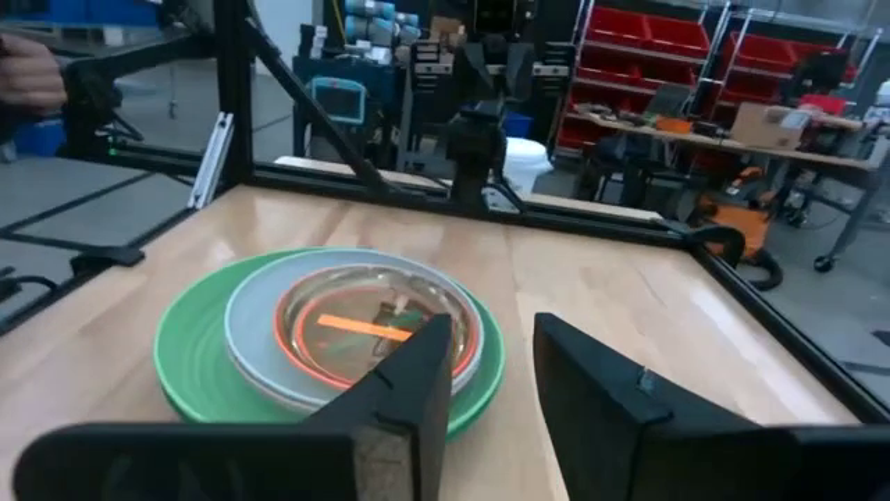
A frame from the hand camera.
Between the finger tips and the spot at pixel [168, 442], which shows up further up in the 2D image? In the 2D image, the finger tips appear further up.
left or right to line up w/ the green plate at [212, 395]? Left, no doubt.
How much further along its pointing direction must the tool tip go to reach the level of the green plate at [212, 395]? Looks like 0.125 m.
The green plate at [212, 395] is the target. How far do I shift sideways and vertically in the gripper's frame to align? You'd move 0.152 m left and 0.118 m down.
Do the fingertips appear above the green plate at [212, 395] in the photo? Yes.
